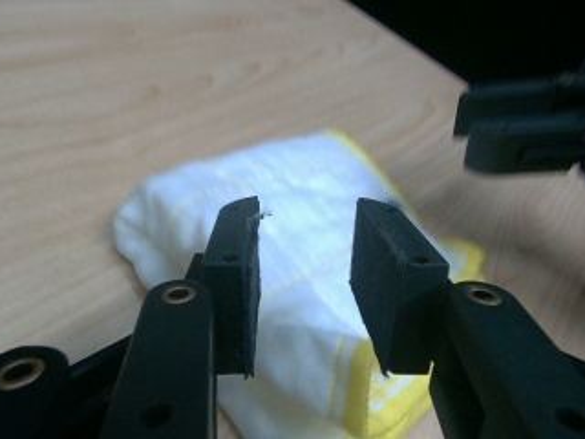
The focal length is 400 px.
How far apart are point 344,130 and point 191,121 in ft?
0.363

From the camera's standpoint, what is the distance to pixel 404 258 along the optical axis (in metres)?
0.075

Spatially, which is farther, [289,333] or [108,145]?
[108,145]

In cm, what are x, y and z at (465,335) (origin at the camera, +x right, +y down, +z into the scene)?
(2.7, 1.8, 6.3)

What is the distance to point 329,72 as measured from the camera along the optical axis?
338 millimetres

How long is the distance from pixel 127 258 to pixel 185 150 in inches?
3.08

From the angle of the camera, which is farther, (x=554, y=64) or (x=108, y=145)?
(x=554, y=64)

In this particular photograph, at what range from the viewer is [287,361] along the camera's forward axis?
13.0cm

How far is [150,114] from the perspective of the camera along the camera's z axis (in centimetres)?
22.5

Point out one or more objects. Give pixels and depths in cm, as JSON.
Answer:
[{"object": "cloth", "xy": [286, 183], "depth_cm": 18.5}]

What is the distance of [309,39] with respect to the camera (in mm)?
368

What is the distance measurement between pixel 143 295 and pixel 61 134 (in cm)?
10.0

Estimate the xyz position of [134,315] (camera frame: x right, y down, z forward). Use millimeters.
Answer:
(-61, 37, 148)

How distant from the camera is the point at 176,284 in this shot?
2.84 inches

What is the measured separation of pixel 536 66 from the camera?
18.63 inches

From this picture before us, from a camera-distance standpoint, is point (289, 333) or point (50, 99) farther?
point (50, 99)

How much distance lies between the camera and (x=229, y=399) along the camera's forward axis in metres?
0.135

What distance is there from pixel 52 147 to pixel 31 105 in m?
0.034
